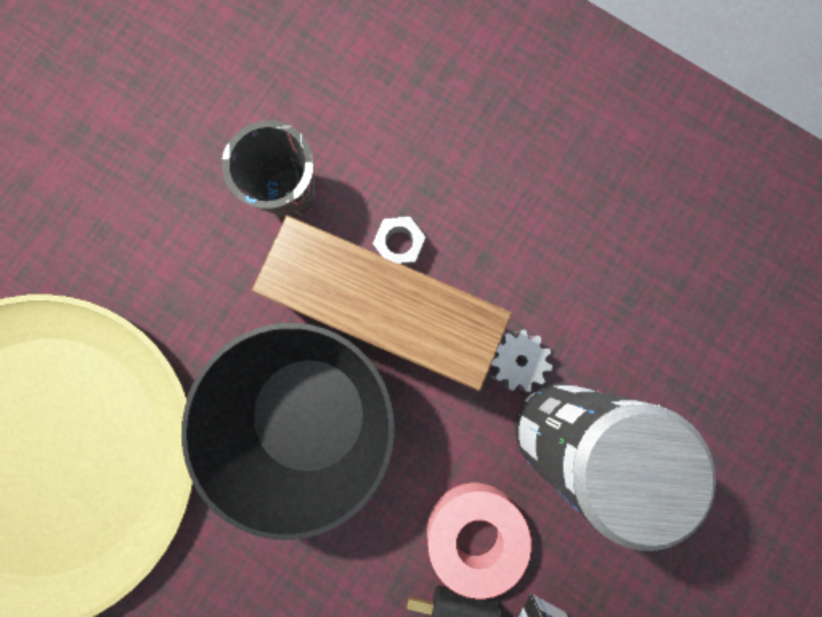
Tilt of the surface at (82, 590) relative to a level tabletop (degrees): 22°
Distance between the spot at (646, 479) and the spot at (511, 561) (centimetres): 14 centimetres
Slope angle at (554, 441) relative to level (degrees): 90°
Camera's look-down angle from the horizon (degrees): 85°
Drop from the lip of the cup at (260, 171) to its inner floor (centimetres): 5 centimetres
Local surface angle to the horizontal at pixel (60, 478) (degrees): 0°
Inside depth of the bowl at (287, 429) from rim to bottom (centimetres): 5 centimetres
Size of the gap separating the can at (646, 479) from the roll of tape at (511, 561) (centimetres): 3 centimetres
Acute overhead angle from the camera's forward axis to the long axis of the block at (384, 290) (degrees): 70°
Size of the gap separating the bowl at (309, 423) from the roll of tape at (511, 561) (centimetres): 6 centimetres
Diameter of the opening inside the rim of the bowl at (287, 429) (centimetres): 12 centimetres
